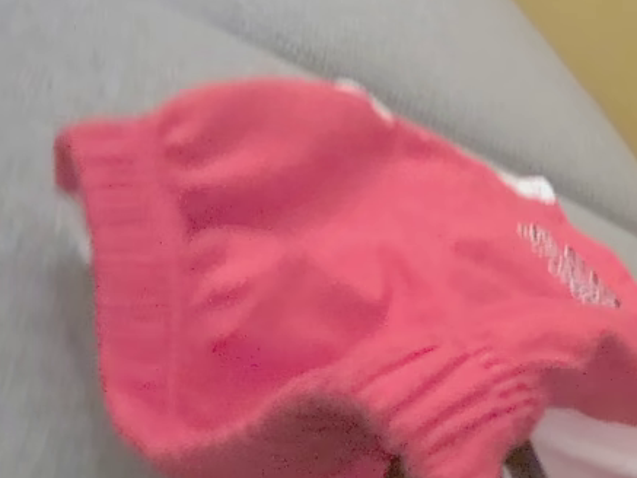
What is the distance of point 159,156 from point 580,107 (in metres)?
0.751

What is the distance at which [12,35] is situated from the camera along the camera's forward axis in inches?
10.55

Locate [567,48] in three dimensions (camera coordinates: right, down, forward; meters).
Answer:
(0.408, -0.314, 1.185)

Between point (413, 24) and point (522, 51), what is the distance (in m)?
0.223

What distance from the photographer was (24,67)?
0.836 feet

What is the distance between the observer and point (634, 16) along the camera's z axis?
1047 mm

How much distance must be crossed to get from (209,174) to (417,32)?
522mm

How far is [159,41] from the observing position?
0.327 metres

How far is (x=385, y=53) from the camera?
0.618 meters

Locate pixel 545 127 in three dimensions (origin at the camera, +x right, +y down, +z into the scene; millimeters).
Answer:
(218, -109, 686)

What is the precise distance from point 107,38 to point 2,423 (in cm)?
19.0

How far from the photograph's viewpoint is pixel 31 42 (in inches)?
10.68

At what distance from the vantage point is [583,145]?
0.712 m

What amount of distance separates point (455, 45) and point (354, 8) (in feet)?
0.366

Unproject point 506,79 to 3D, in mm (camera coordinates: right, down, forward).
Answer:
(184, -156, 712)

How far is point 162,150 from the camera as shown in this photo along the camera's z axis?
0.193m

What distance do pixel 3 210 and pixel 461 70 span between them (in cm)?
53.3

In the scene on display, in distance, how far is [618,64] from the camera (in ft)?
3.414
